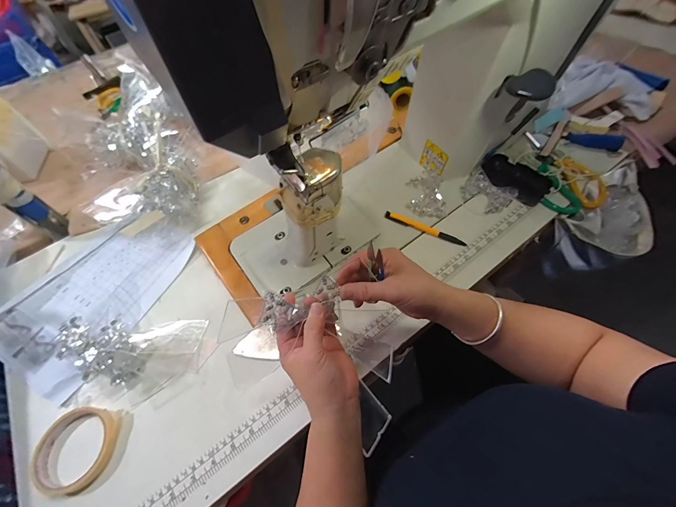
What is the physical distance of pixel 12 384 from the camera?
0.431m

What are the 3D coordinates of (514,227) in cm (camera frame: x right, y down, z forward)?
(28.8, -4.2, 50.6)

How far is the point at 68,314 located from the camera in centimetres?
48.2

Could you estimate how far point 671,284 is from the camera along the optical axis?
1.011m

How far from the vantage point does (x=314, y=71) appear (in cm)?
21.5

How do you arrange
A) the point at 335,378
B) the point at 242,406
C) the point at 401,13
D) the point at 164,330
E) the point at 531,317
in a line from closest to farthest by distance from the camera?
the point at 401,13
the point at 335,378
the point at 531,317
the point at 242,406
the point at 164,330

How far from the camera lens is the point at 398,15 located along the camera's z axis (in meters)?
0.212

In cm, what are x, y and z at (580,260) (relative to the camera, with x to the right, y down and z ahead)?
(42.9, 1.2, 55.1)

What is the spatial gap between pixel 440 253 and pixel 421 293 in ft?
0.682

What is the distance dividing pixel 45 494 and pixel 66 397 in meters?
0.108

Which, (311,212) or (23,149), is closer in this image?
(311,212)

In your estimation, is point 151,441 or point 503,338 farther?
point 151,441

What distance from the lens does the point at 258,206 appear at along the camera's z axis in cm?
53.4

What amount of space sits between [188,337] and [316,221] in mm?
251

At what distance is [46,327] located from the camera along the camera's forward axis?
474 mm

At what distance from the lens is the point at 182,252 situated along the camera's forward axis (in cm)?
53.3

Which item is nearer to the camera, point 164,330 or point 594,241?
point 164,330

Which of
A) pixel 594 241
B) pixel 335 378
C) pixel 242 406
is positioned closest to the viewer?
pixel 335 378

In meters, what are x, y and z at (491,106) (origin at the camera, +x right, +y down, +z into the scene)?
(0.216, -0.206, 0.438)

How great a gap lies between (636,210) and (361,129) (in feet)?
1.650

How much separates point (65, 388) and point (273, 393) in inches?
11.32

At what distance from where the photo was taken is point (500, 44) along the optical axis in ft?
1.177

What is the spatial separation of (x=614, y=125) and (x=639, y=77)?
138 millimetres
